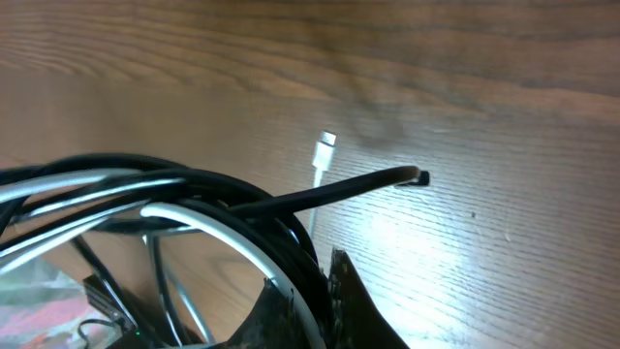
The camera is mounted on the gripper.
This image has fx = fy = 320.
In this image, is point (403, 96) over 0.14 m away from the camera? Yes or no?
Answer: yes
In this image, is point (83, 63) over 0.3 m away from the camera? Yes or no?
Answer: yes
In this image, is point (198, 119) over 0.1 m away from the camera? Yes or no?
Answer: yes
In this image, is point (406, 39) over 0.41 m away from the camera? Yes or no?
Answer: no
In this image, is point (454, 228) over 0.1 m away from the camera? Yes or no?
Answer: yes
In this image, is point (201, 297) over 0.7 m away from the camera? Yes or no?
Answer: no
